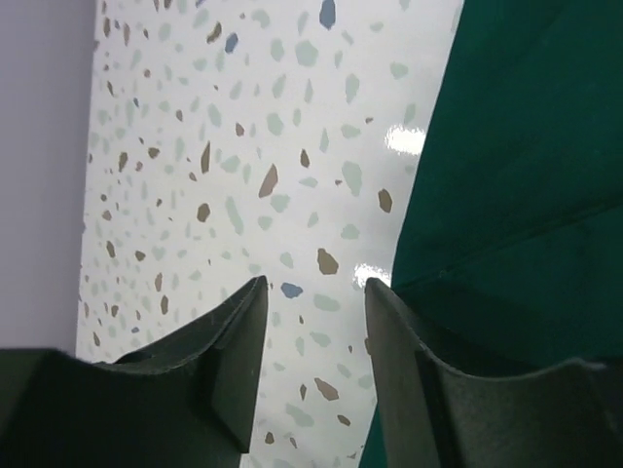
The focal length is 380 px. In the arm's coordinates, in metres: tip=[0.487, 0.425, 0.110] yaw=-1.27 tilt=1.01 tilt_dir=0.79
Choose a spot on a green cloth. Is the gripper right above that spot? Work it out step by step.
Green cloth: pixel (509, 253)
Going straight down, the gripper lands at: (401, 268)
Offset right in the image ≈ 0.055 m
Offset up in the image ≈ 0.010 m
Image right, in the arm's axes = (cos(yaw), sin(yaw)) = (cos(-1.27), sin(-1.27)) = (0.296, -0.955)
Image up, in the arm's axes = (-sin(yaw), cos(yaw)) = (0.955, 0.296)
Move = offset right × image right + offset up × image up = 0.055 × (0.296, -0.955) + 0.010 × (0.955, 0.296) = (0.026, -0.050) m
New position = tip + move = (0.487, 0.425) + (0.026, -0.050) = (0.513, 0.375) m
Distance to move = √(0.026² + (-0.050)²) = 0.056 m
Lined up (within 0.02 m)? 0.056 ≥ 0.02, so no
